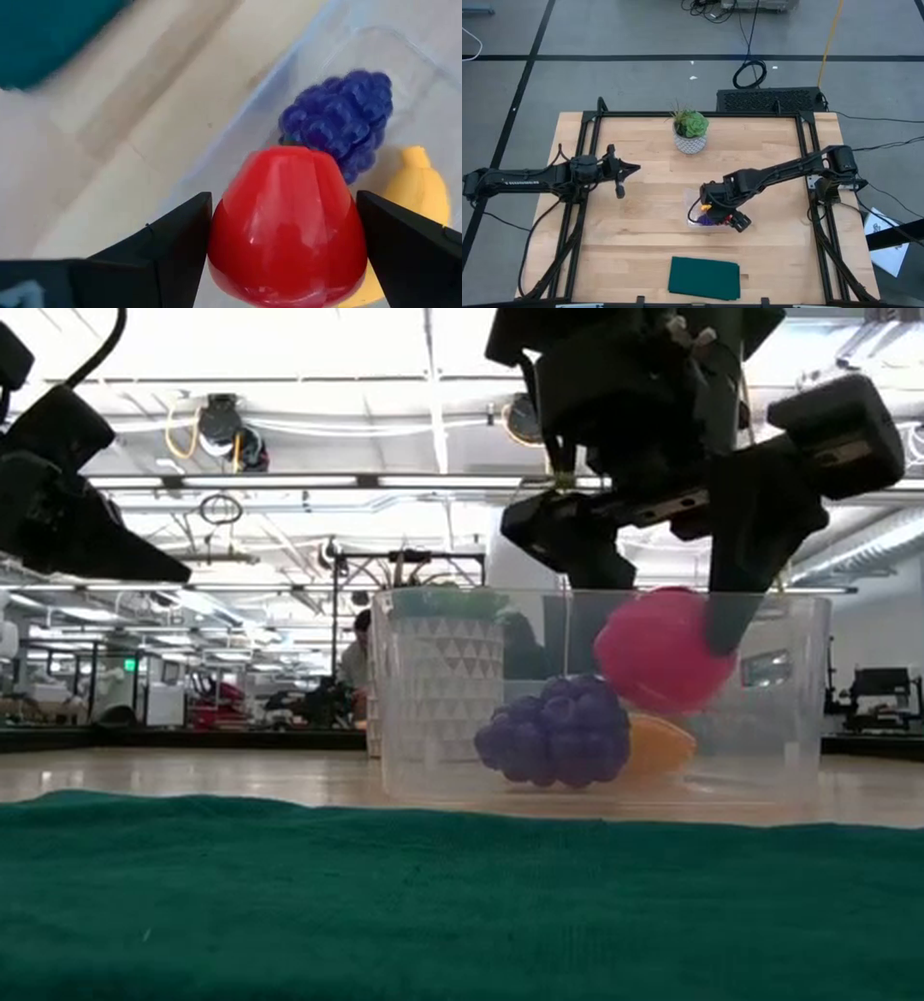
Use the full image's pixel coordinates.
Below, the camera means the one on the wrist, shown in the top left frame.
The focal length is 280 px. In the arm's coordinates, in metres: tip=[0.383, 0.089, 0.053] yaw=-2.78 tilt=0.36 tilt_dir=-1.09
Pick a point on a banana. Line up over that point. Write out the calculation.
Banana: pixel (414, 197)
Spot straight below the gripper: (284, 202)
Error right in the image ≈ 0.064 m
Error up in the image ≈ -0.002 m
Image right, in the arm's axes = (cos(yaw), sin(yaw)) = (cos(-2.78), sin(-2.78)) = (-0.935, -0.354)
Image up, in the arm's axes = (-sin(yaw), cos(yaw)) = (0.354, -0.935)
Move = error right * image right + error up * image up = 0.064 * (-0.935, -0.354) + (-0.002) * (0.354, -0.935) = (-0.061, -0.021) m
New position = tip + move = (0.383, 0.089) + (-0.061, -0.021) = (0.322, 0.068) m
Distance to move = sqrt((-0.061)^2 + (-0.021)^2) = 0.065 m
Lined up to begin with (within 0.02 m)? 0.065 >= 0.02, so no
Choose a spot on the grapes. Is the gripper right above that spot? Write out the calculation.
Grapes: pixel (341, 121)
Spot straight below the gripper: (284, 202)
Error right in the image ≈ 0.026 m
Error up in the image ≈ 0.033 m
Image right, in the arm's axes = (cos(yaw), sin(yaw)) = (cos(-2.78), sin(-2.78)) = (-0.935, -0.354)
Image up, in the arm's axes = (-sin(yaw), cos(yaw)) = (0.354, -0.935)
Move = error right * image right + error up * image up = 0.026 * (-0.935, -0.354) + 0.033 * (0.354, -0.935) = (-0.013, -0.040) m
New position = tip + move = (0.383, 0.089) + (-0.013, -0.040) = (0.370, 0.049) m
Distance to move = sqrt((-0.013)^2 + (-0.040)^2) = 0.042 m
Lined up (within 0.02 m)? 0.042 >= 0.02, so no
